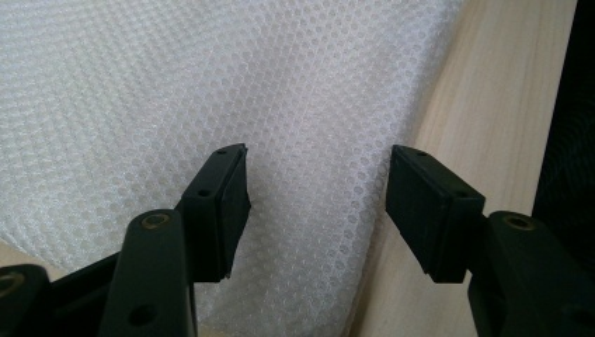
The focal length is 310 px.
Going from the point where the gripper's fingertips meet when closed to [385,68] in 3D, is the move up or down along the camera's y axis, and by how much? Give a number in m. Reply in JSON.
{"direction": "up", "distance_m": 0.041}

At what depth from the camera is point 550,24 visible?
14.5 cm

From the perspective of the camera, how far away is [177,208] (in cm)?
7.6

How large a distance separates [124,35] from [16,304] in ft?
0.39

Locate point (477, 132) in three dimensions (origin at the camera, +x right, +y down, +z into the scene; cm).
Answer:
(7.8, -1.6, 13.2)

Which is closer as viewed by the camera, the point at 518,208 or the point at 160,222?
the point at 160,222

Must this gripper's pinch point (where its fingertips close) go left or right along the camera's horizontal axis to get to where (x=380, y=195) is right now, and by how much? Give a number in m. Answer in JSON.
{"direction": "right", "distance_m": 0.019}

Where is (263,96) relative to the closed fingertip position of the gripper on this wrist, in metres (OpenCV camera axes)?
(-0.023, -0.031, 0.009)

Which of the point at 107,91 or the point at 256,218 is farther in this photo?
the point at 107,91

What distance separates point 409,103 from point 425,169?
4.0 centimetres

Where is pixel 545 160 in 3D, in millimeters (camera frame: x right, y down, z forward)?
(113, -4, 138)

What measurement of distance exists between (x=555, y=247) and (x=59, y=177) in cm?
15.9

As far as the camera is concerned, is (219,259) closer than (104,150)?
Yes

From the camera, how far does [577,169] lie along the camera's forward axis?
140 mm

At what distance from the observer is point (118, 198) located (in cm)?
10.3

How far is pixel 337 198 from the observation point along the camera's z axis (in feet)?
0.34

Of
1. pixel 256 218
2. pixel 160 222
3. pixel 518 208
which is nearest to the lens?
pixel 160 222

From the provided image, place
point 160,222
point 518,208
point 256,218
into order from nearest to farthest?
point 160,222, point 256,218, point 518,208

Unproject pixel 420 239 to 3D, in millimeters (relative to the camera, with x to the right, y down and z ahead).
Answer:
(33, 19, 83)

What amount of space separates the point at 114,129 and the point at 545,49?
0.644 feet

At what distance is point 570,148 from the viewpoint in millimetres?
138

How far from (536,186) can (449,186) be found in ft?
0.27

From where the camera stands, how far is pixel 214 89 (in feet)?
0.42

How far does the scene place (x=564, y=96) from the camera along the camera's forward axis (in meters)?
0.14

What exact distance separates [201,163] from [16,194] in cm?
6.2

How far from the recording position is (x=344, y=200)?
103 mm

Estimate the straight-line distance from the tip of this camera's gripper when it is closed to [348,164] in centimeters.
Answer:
1.0
